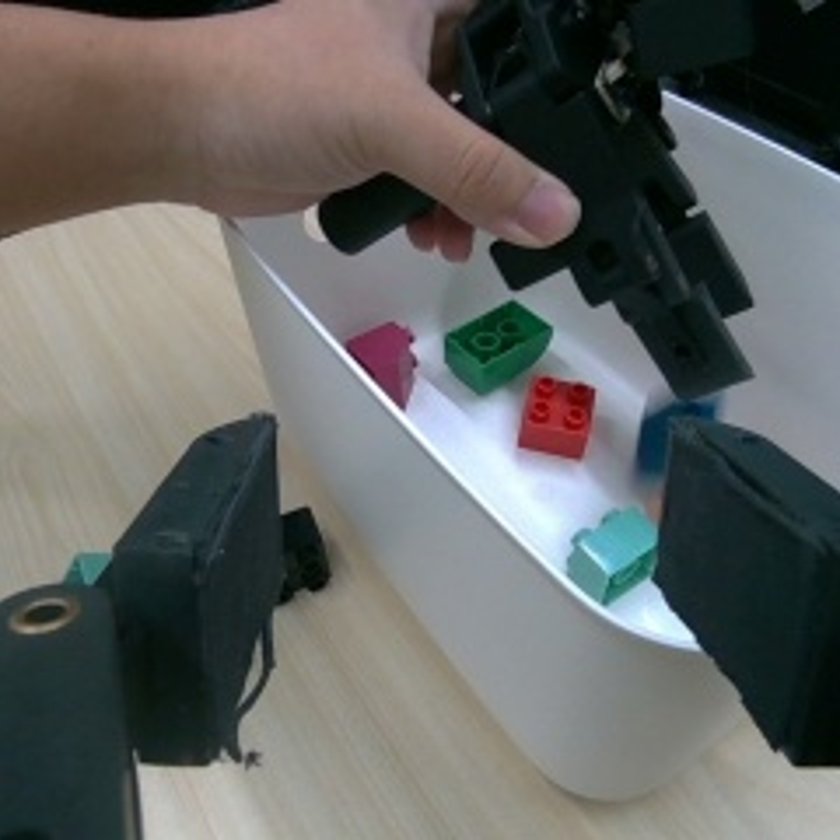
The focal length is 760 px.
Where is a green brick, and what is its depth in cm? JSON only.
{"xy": [495, 344], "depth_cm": 38.8}
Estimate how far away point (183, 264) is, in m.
0.489
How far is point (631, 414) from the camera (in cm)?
38.0
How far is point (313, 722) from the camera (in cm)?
29.2
